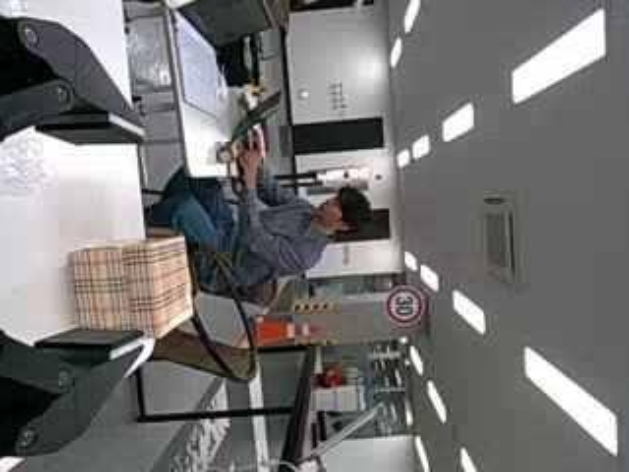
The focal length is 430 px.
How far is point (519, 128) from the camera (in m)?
3.66
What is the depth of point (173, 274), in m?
0.50
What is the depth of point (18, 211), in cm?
38.6
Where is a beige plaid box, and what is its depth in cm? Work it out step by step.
Pixel: (128, 274)
Edges: (74, 296), (190, 284)
Span in the image = sqrt((190 - 74)^2 + (296 - 284)^2) = 117 px
Real span: about 12.7 cm
Distance = focal length * real span / span in the image = 430 * 12.7 / 117 = 46.7 cm
